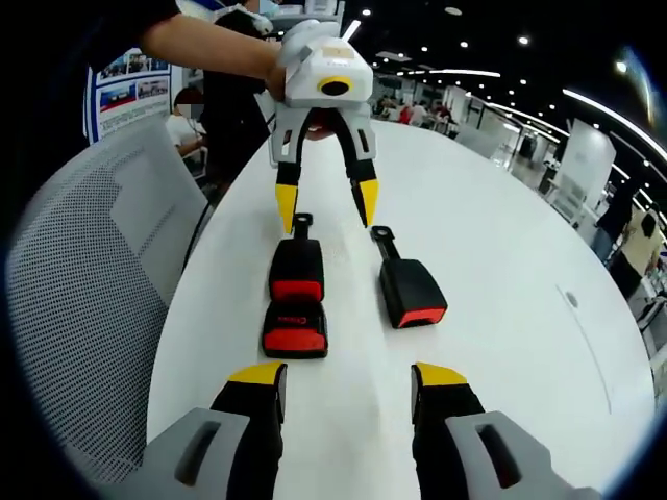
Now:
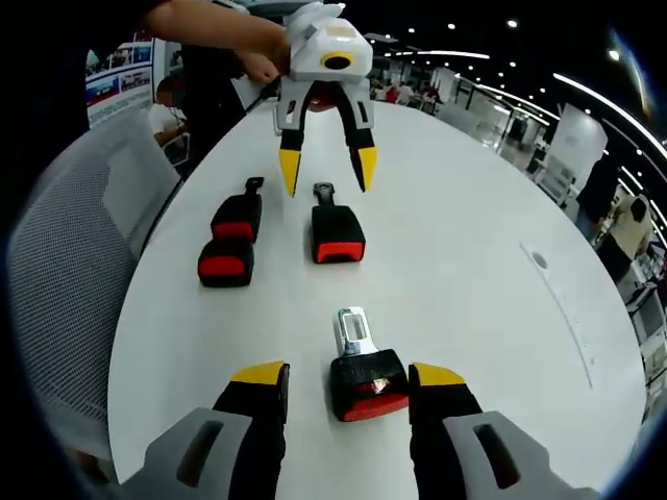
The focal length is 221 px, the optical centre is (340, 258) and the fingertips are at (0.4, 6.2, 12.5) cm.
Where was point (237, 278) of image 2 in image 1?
[313, 354]
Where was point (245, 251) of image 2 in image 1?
[316, 315]
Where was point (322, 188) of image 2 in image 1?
[381, 232]
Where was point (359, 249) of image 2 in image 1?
[439, 313]
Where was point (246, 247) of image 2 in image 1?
[317, 310]
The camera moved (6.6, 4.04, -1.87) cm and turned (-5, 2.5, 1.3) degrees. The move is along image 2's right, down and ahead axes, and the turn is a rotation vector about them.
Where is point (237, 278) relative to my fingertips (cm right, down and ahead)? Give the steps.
Match in image 1: (313, 354)
Lens distortion: too large to triangulate
Depth by eye ≈ 18.1 cm
Right of the camera ≈ -9.2 cm
Down from the camera ≈ 1.8 cm
From the fingertips = (right, down, depth) − fingertips = (-9.2, 1.8, 18.1) − (0.4, 6.2, 12.5) = (-9.6, -4.4, 5.6) cm
Is that point where the fingertips would close? no
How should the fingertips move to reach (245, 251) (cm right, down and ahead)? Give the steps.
Match in image 1: (316, 315)
Lens distortion: too large to triangulate
Depth by eye ≈ 18.9 cm
Right of the camera ≈ -8.7 cm
Down from the camera ≈ -0.6 cm
From the fingertips = (right, down, depth) − fingertips = (-8.7, -0.6, 18.9) − (0.4, 6.2, 12.5) = (-9.1, -6.8, 6.4) cm
Is that point where the fingertips would close? no
